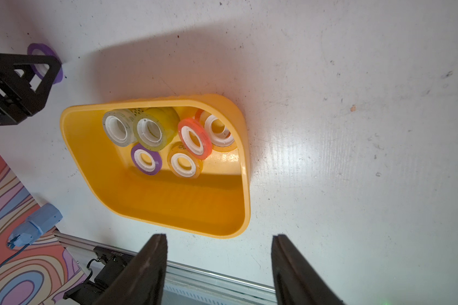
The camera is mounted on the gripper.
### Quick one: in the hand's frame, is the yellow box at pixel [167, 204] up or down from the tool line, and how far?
12cm down

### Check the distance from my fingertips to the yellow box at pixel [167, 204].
21cm

